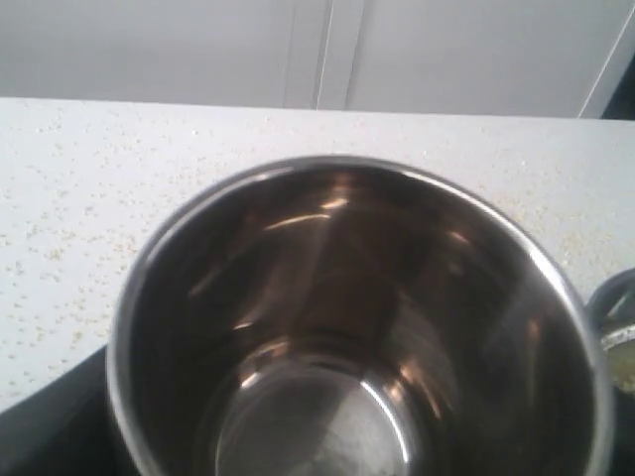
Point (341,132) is 0.0 in above the work surface.
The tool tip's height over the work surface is 4.0 in.
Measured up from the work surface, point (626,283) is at 1.9 in.
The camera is 7.8 in above the work surface.
